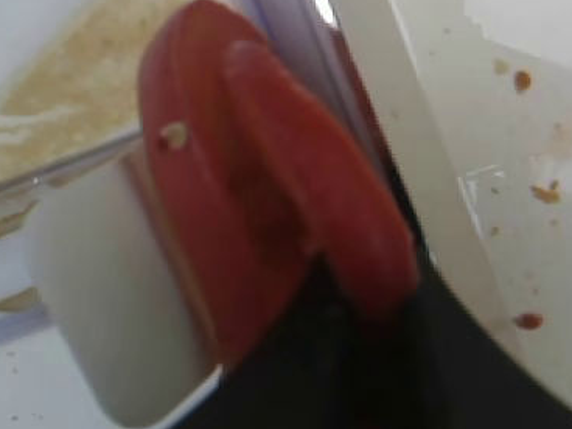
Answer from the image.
For this photo, is pixel (569, 70) or the tomato slices located at (282, 182) closer to the camera? Format: JSON
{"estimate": "tomato slices located at (282, 182)"}
How far does pixel (249, 362) lie from the point of view of this shot (millimetres)? Format: JSON
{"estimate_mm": 87}
Identify whichever of pixel (151, 140) and pixel (408, 154) lies farther from the camera. Format: JSON
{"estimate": "pixel (408, 154)"}
i need the depth for pixel (565, 145)
Use millimetres. Format: JSON
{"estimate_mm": 153}
I'd like the distance from the camera to pixel (463, 73). Use millimetres. Format: JSON
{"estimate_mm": 151}
Please tell me the depth of pixel (423, 62) as seen from the camera. Use millimetres. Format: JSON
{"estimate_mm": 151}
